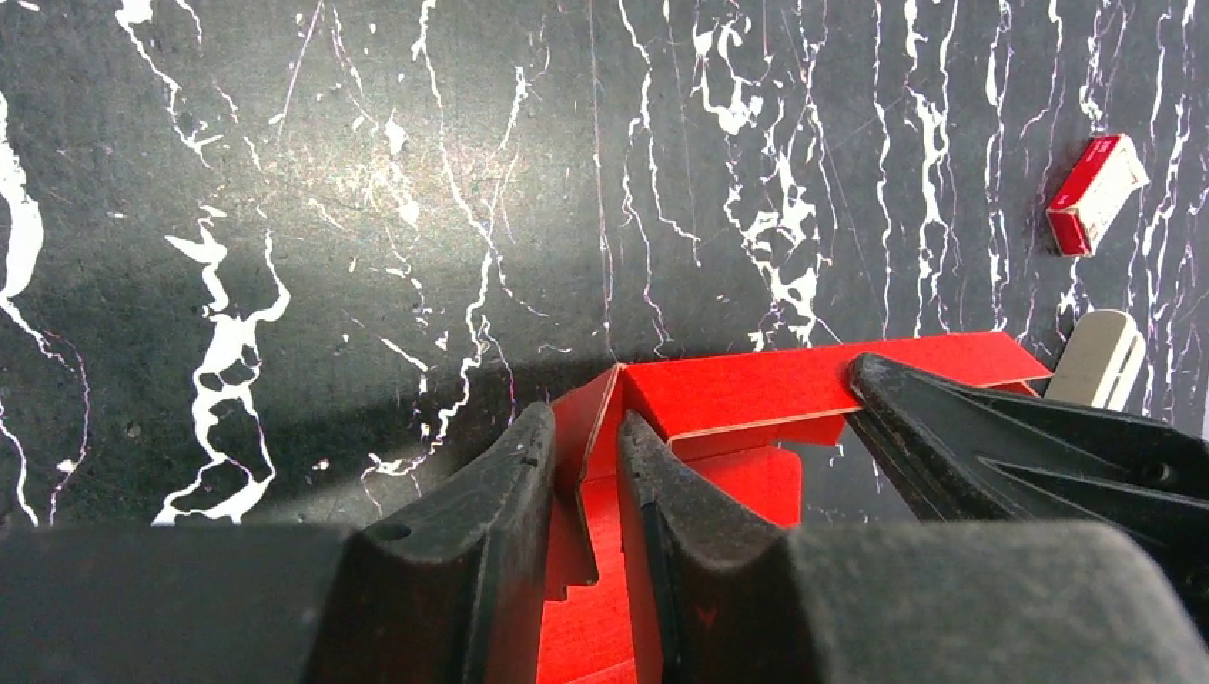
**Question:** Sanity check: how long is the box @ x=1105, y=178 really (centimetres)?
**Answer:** 7.5 cm

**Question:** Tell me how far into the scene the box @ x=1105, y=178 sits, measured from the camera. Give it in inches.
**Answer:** 14.4 in

